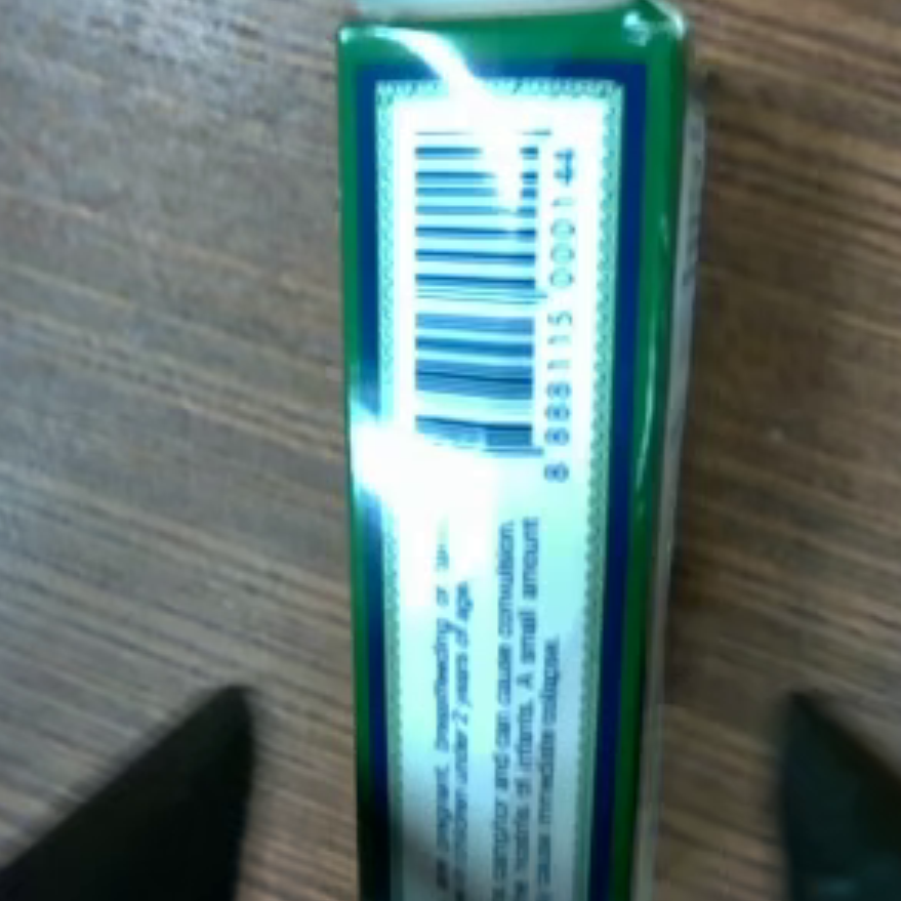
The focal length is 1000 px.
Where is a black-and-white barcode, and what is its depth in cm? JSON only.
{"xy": [478, 296], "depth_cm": 7.2}
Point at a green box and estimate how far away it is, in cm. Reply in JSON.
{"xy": [518, 112], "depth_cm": 6.9}
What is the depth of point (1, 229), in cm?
11.7
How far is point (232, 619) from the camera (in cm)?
12.2
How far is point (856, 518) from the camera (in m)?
0.105
